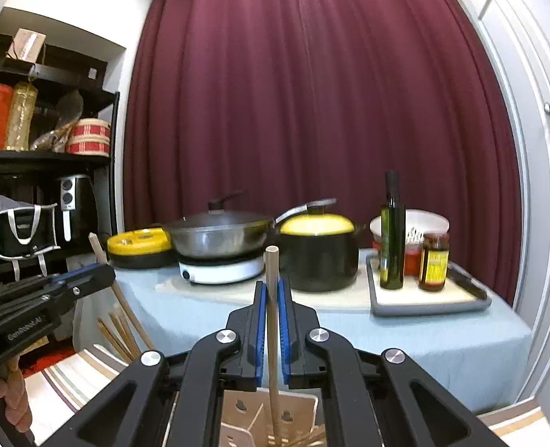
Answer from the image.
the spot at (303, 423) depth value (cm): 20.5
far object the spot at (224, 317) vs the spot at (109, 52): spot at (109, 52)
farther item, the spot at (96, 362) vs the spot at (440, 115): spot at (440, 115)
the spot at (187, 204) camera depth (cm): 109.3
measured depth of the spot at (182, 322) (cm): 51.5
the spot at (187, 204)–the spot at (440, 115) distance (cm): 114.6
